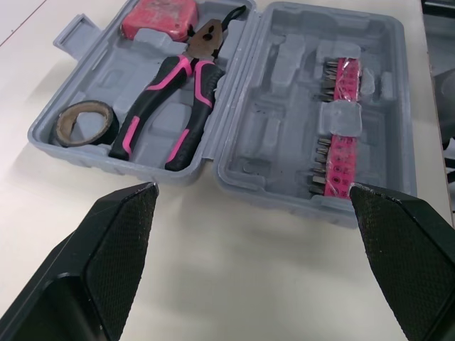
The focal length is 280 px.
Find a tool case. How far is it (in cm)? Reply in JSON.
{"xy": [266, 124], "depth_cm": 20.1}
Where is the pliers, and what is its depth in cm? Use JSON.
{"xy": [200, 56], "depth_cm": 22.7}
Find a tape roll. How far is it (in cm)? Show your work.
Pixel: (64, 127)
Opposite edges: (54, 125), (117, 120)
Apparent size = sqrt((117 - 54)**2 + (125 - 120)**2) = 63 px
Real size ~ 4.4 cm
Distance = focal length * real size / apparent size = 280 * 4.4 / 63 = 19.6 cm
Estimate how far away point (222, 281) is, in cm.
15.6
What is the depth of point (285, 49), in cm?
23.1
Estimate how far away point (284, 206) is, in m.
0.161
